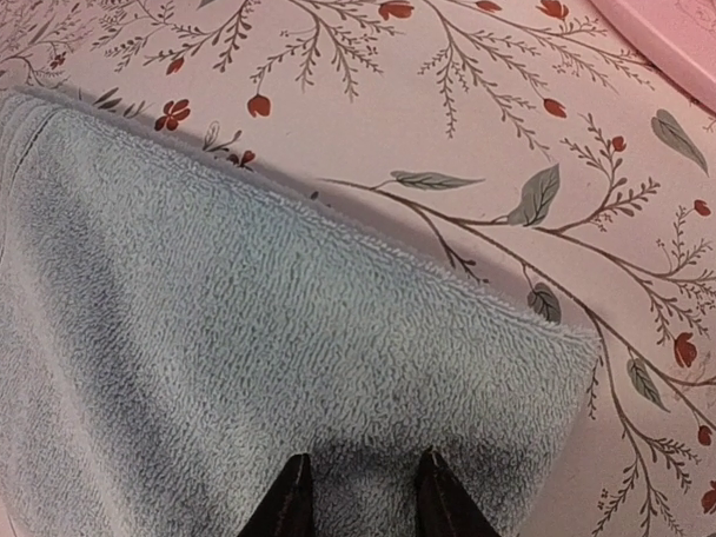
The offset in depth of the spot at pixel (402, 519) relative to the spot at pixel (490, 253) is -2.5 cm.
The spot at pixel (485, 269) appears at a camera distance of 11.5 cm.
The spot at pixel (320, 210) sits 12.6 cm from the camera.
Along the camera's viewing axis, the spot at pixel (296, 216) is 11.6 cm out.
